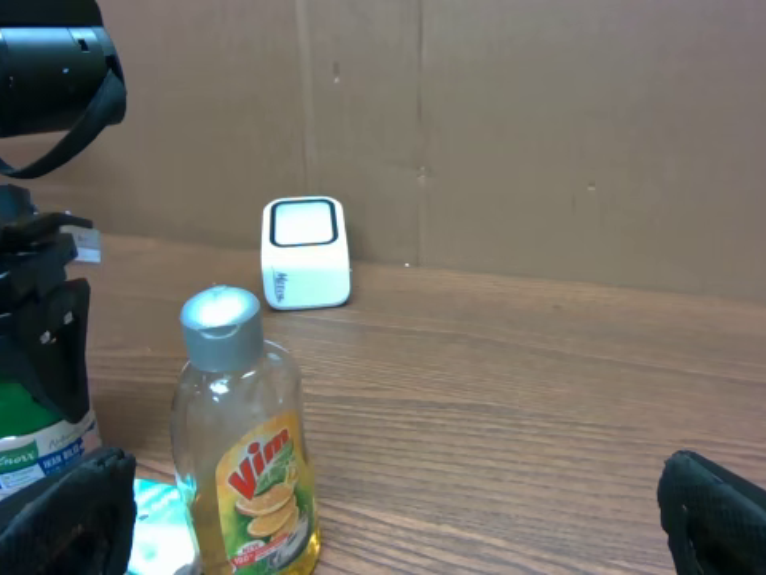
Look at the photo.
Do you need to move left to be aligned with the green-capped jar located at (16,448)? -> Yes.
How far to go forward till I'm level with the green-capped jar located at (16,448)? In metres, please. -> About 0.130 metres.
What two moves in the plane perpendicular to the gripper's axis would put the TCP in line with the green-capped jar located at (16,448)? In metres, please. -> Left 0.203 metres and down 0.113 metres.
